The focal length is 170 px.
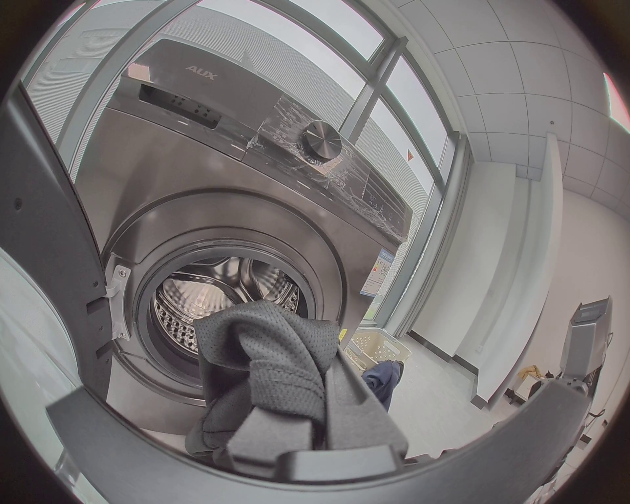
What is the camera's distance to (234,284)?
1.704 ft

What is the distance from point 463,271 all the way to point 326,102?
94.06 inches

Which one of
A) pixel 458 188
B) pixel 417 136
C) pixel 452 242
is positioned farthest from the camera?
pixel 452 242

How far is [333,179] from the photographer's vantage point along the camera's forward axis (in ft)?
0.800

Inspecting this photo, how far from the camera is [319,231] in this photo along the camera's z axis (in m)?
0.274

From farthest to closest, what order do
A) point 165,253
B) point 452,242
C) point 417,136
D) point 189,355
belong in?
point 452,242 → point 417,136 → point 189,355 → point 165,253

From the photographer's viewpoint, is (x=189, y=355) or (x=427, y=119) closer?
(x=189, y=355)

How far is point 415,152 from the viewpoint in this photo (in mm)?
1449

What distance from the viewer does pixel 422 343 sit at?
1871 mm

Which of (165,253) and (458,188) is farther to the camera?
(458,188)

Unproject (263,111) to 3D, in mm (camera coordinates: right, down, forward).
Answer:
(-65, -177, 172)

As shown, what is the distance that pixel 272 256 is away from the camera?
0.817 ft

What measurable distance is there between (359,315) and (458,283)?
2230 millimetres

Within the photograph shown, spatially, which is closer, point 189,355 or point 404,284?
point 189,355

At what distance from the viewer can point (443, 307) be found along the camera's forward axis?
1828 mm

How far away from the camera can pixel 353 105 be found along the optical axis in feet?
3.313

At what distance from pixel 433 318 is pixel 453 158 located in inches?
84.59

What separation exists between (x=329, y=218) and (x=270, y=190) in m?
0.104

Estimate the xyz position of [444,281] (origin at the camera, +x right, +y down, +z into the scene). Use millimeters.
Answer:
(1722, 397, 1911)

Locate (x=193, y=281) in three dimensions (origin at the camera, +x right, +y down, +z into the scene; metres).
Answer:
(-0.375, 0.092, 0.455)

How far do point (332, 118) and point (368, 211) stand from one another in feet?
3.701

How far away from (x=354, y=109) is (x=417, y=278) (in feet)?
6.038

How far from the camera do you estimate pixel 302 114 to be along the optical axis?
7.83 inches
